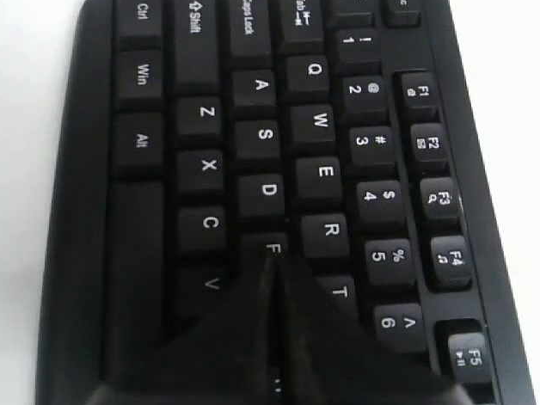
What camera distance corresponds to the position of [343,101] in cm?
14.3

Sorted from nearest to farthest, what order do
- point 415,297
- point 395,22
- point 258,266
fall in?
1. point 258,266
2. point 415,297
3. point 395,22

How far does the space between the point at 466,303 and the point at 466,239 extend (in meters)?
0.020

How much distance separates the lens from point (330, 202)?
0.136 meters

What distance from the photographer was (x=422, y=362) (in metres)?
0.127

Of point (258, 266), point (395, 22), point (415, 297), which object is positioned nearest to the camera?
point (258, 266)

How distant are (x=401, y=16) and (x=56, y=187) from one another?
0.135m

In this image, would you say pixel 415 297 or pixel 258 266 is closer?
pixel 258 266

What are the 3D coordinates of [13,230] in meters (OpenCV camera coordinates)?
(-0.087, 0.010, 0.146)

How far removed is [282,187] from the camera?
0.446ft

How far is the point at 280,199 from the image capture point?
135mm

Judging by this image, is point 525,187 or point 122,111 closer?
point 122,111

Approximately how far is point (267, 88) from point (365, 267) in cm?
6.8

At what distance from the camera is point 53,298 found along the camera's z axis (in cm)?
13.2

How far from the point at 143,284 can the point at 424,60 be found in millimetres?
122

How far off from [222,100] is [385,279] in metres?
0.079

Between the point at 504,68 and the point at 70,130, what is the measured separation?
0.172 metres

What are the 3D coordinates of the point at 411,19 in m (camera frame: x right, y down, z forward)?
(0.052, -0.067, 0.153)

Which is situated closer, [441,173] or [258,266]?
[258,266]

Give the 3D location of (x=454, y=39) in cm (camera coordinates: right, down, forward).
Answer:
(6.7, -6.0, 15.4)

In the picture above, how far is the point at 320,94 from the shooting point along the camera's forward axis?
14.5cm

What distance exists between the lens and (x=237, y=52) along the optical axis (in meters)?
0.146

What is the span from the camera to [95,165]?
0.456 ft
